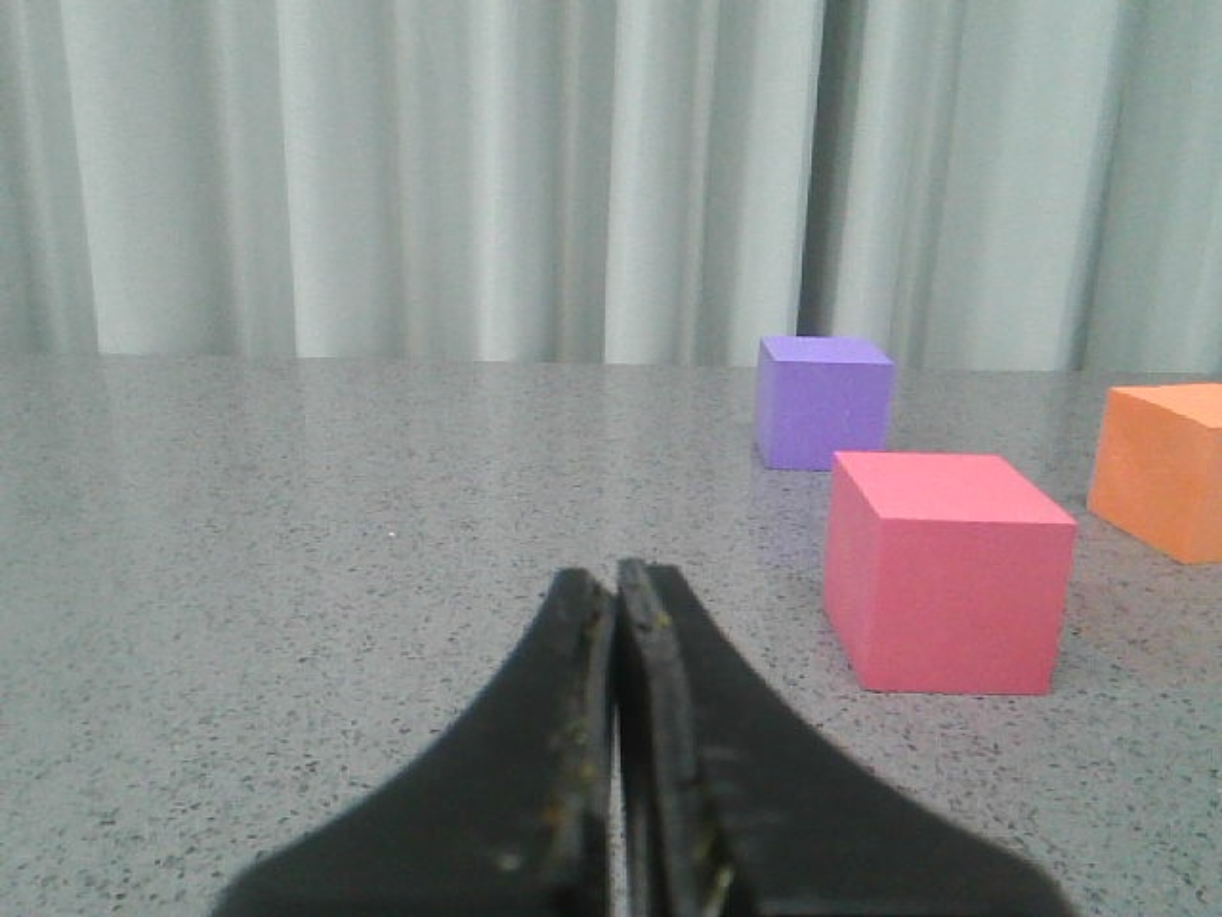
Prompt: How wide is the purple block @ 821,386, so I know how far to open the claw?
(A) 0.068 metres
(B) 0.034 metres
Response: A

